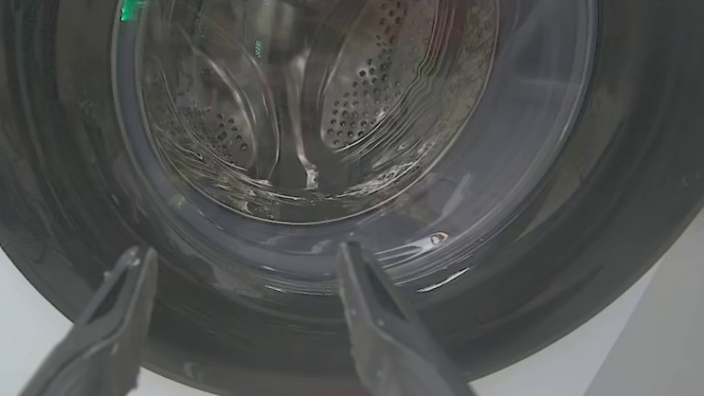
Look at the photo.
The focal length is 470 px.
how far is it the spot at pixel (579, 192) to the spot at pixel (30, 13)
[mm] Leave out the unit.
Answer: 363
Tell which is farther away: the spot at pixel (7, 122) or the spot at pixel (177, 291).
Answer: spot at pixel (177, 291)
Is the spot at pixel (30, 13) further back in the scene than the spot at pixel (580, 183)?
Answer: no
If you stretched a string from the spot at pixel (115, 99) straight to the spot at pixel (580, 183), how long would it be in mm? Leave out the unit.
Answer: 317
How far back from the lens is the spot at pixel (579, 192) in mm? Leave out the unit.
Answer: 357
